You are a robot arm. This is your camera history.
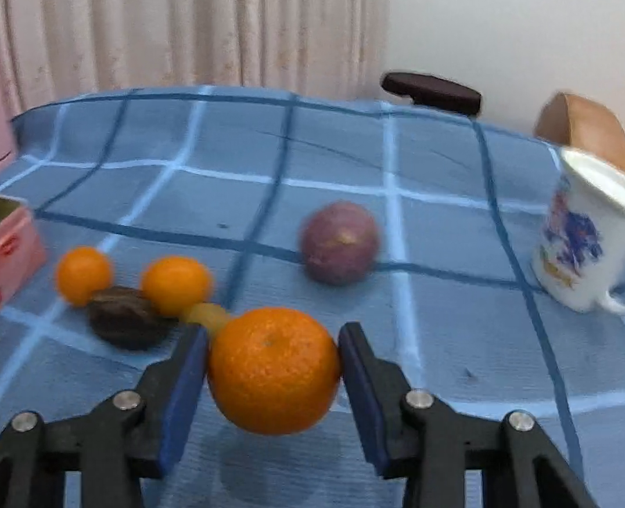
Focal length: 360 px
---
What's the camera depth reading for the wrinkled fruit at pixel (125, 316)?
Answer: 14.9 cm
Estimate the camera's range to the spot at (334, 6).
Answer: 169.7 cm
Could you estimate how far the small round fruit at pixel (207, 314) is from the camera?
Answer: 16.7 cm
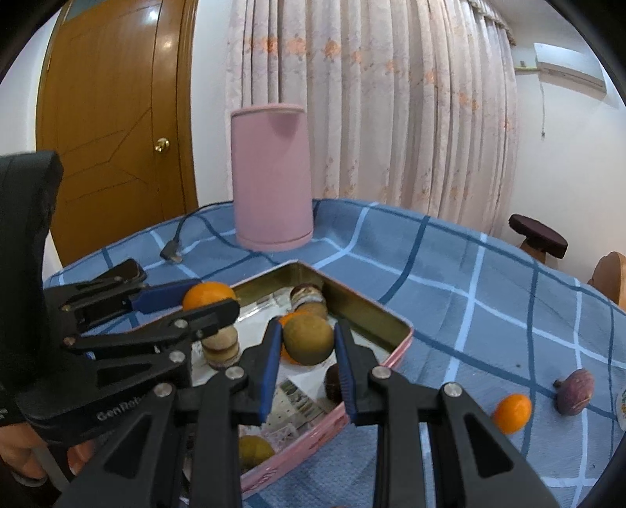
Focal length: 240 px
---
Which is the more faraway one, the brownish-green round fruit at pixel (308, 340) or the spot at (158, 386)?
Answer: the brownish-green round fruit at pixel (308, 340)
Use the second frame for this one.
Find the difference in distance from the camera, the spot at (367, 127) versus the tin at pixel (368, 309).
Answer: 81.3 cm
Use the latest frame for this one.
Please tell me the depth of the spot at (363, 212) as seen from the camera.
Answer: 40.0 cm
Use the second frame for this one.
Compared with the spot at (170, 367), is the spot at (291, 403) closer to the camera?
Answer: no
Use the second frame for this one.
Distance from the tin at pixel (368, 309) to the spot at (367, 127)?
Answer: 112.5 cm
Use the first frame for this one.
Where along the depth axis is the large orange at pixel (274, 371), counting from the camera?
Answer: 10.3 cm
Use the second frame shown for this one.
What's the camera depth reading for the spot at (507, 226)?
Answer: 175.7 cm
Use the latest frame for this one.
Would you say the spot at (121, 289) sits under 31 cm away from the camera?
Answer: yes
